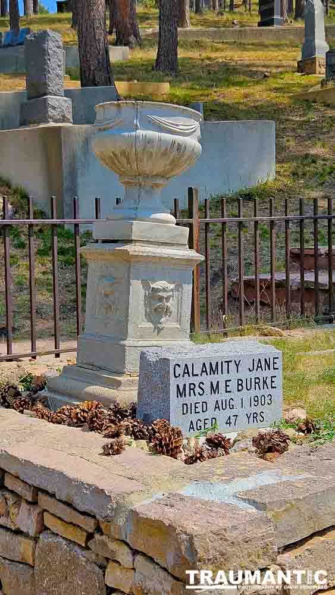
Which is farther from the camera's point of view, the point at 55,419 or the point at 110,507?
the point at 55,419

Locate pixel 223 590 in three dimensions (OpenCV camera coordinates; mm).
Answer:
(184, 967, 2301)

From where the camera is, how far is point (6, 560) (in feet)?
10.7

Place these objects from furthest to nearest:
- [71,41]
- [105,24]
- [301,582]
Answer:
[71,41], [105,24], [301,582]

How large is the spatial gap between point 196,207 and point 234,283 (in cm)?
235

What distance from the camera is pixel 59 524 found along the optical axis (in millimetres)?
2990

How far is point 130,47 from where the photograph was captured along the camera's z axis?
81.1ft

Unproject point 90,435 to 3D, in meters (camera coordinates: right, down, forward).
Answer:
(-0.39, 0.70, 3.54)

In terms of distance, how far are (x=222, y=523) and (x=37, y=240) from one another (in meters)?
9.76

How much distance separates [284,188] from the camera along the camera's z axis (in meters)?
13.3

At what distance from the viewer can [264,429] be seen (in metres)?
3.91

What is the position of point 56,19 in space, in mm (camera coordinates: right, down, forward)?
(-4921, -12343, 31016)

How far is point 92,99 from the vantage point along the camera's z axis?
1343 centimetres

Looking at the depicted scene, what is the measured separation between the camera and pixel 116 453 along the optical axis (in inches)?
125

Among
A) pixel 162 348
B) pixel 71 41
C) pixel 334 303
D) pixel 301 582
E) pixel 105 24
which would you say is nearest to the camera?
pixel 301 582

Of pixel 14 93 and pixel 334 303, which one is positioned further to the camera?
pixel 14 93

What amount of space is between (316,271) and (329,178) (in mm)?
6147

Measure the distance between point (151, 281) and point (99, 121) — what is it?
109 cm

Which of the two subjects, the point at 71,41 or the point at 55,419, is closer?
the point at 55,419

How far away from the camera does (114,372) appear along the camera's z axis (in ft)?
14.6

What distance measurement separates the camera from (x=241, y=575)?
2371 millimetres

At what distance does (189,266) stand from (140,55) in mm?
20681

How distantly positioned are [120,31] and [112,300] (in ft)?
73.2
